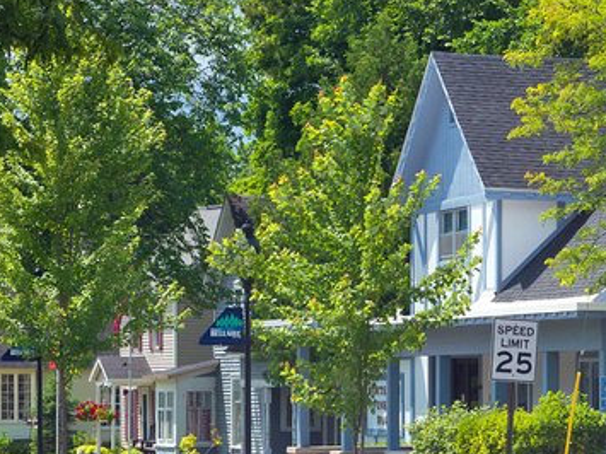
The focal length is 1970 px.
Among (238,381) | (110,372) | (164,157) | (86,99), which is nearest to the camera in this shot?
(86,99)

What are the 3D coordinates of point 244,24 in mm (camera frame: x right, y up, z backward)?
(-1516, 5296, -51722)

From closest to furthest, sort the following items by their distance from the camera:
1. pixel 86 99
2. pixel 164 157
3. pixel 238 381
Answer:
pixel 86 99 < pixel 164 157 < pixel 238 381

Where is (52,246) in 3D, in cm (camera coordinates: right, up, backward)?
(-477, -37, -3790)

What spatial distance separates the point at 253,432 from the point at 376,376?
30416 millimetres

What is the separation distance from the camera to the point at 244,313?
106 feet

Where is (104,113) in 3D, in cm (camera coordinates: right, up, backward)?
(-379, 218, -3807)

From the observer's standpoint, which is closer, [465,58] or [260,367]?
[465,58]

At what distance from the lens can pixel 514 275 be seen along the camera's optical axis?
36.9 meters

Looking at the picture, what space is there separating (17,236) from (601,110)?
13.2m

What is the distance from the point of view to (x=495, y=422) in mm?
29785

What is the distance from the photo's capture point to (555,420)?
29605mm

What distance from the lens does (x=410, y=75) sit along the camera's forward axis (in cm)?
4931

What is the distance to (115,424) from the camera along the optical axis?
66.4 meters

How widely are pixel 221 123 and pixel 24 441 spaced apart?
1065 inches

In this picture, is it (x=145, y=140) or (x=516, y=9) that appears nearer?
(x=145, y=140)

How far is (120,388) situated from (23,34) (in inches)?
2177

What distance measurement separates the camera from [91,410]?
60.1 meters

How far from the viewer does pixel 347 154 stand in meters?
28.0

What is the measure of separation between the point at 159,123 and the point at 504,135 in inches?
350

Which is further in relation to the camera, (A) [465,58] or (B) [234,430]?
(B) [234,430]

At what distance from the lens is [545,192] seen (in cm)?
3011

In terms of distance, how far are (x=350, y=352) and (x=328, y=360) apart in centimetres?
61
